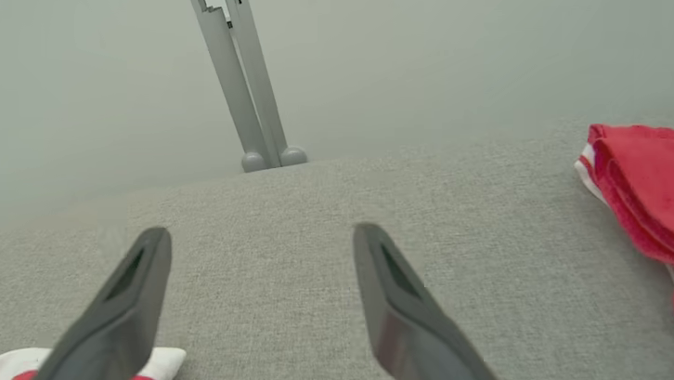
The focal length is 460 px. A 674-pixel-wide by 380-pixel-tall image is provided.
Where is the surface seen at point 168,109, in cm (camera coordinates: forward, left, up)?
(71.2, 27.0, 13.2)

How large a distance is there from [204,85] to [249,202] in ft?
1.255

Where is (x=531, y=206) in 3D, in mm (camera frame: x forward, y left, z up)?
(309, -117, -11)

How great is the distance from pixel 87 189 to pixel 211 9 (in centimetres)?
41.4

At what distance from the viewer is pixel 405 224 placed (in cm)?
31.1

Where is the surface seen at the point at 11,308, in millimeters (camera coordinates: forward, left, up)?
(305, 244, -91)

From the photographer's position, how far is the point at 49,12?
0.622 meters

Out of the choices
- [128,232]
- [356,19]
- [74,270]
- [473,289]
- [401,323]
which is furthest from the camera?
[356,19]

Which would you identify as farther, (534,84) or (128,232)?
(534,84)

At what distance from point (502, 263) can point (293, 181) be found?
0.604 feet

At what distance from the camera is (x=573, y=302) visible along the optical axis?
0.798ft

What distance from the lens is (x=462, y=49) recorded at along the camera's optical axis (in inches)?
25.77

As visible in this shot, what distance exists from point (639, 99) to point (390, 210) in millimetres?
530

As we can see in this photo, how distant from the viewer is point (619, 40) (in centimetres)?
65.1

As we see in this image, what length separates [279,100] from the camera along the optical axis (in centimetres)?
69.6

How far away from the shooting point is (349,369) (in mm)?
225

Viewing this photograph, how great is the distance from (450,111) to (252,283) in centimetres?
50.0

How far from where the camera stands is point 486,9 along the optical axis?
2.060 ft

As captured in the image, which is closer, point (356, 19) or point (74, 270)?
point (74, 270)

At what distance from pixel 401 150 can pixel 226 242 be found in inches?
6.96

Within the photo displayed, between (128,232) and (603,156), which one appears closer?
(603,156)

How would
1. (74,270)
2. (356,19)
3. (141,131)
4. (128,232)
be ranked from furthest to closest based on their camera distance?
(141,131), (356,19), (128,232), (74,270)

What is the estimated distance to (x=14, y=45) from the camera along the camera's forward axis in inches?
25.45
